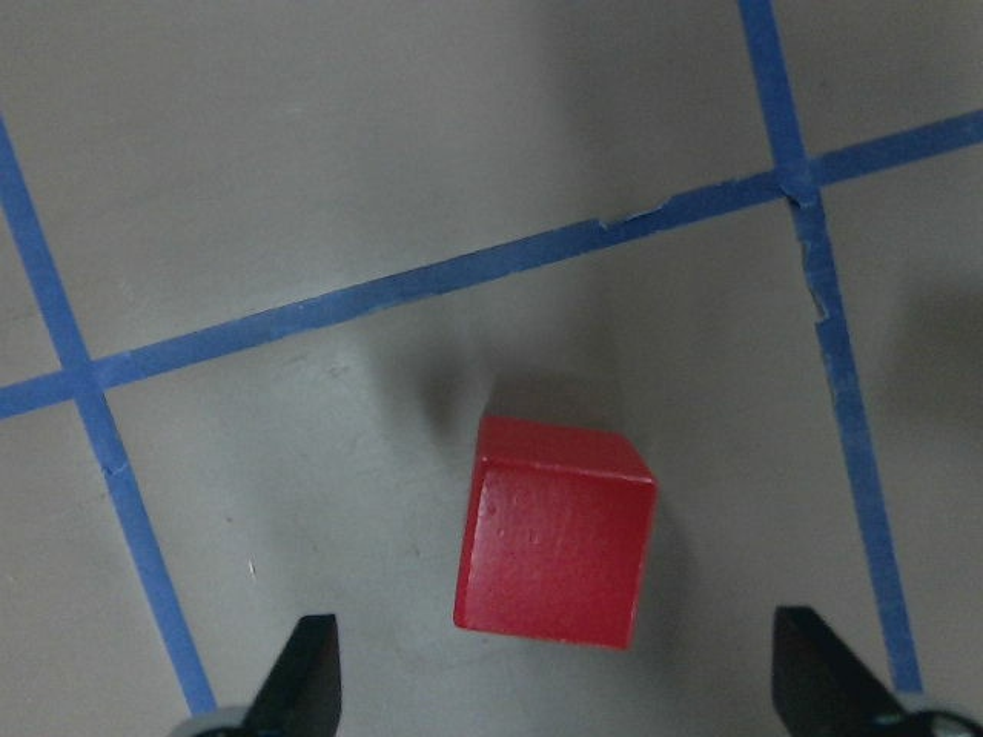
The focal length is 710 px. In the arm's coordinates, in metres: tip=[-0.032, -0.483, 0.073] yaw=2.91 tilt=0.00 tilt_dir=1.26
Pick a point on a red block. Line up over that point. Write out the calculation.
Red block: pixel (561, 510)
Where the gripper would land: (543, 575)
Error right in the picture ≈ 0.005 m
Error up in the picture ≈ 0.018 m
Picture right, in the arm's axes = (cos(yaw), sin(yaw)) = (cos(2.91), sin(2.91)) = (-0.973, 0.230)
Picture up, in the arm's axes = (-sin(yaw), cos(yaw)) = (-0.230, -0.973)
Move = error right * picture right + error up * picture up = 0.005 * (-0.973, 0.230) + 0.018 * (-0.230, -0.973) = (-0.009, -0.016) m
Target = tip + move = (-0.032, -0.483) + (-0.009, -0.016) = (-0.041, -0.499) m
Length of the move = sqrt((-0.009)^2 + (-0.016)^2) = 0.018 m
Lined up to begin with (within 0.02 m)? 0.018 < 0.02, so yes
